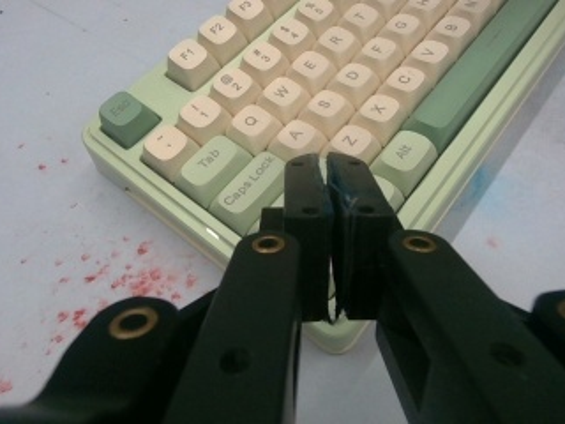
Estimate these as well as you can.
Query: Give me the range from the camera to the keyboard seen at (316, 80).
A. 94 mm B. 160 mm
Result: B. 160 mm
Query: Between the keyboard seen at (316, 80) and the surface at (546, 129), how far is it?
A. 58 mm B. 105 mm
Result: B. 105 mm
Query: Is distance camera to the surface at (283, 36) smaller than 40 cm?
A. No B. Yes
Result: B. Yes
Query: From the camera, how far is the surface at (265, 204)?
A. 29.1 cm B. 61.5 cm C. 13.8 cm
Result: C. 13.8 cm
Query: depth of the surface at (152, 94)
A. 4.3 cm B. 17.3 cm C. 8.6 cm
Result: B. 17.3 cm
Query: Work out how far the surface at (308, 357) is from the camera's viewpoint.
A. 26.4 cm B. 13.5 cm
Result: B. 13.5 cm
